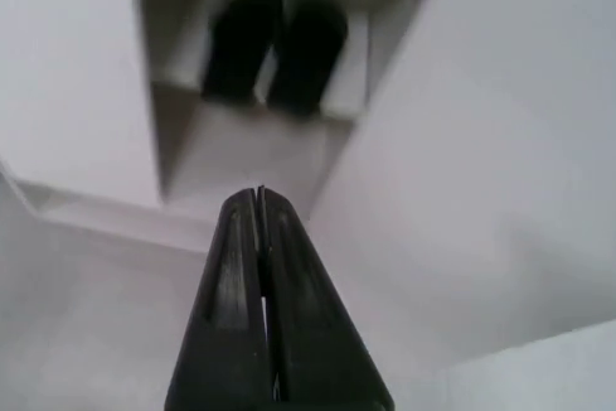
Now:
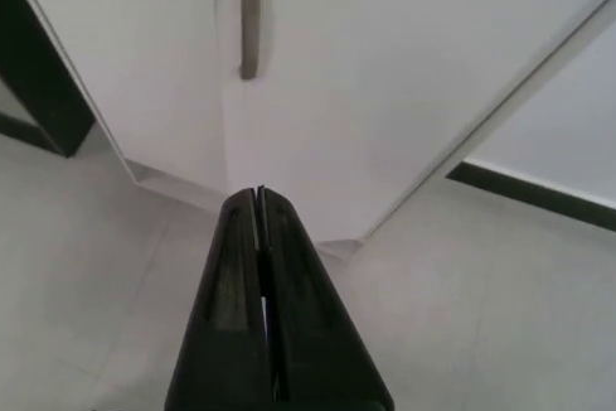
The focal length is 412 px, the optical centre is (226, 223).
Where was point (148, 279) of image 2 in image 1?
[51, 322]
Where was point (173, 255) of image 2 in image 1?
[81, 289]
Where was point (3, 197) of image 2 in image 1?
out of view
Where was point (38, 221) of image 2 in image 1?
out of view
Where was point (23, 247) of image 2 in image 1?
out of view
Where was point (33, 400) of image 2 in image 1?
out of view
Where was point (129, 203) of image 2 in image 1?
[23, 237]
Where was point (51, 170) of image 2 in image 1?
out of view
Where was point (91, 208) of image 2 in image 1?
out of view
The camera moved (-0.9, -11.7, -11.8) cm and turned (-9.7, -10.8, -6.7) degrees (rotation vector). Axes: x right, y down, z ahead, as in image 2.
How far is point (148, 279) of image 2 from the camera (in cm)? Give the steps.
In image 1: (51, 322)
Lens distortion: small
Corrected for the turn = (51, 322) rotated by (9.7, 10.8, 6.7) degrees = (134, 232)
Parallax in y = 232 − 279 = -47 px
Pixels from centre = 232 − 223 = 9 px
Depth = (focal length × move down − pixels from centre × move ahead) / parallax = (412 × (-11.7) − 9 × (-11.8)) / (-47) = (-4820.4 − (-106.2)) / (-47) = -4714.2 / (-47) = 100.3 cm
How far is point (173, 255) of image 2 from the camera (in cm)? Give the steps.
In image 1: (81, 289)
Lens distortion: small
Corrected for the turn = (81, 289) rotated by (9.7, 10.8, 6.7) degrees = (162, 205)
Parallax in y = 205 − 255 = -50 px
Pixels from centre = 205 − 223 = -18 px
Depth = (focal length × move down − pixels from centre × move ahead) / parallax = (412 × (-11.7) − (-18) × (-11.8)) / (-50) = (-4820.4 − 212.4) / (-50) = -5032.8 / (-50) = 100.7 cm
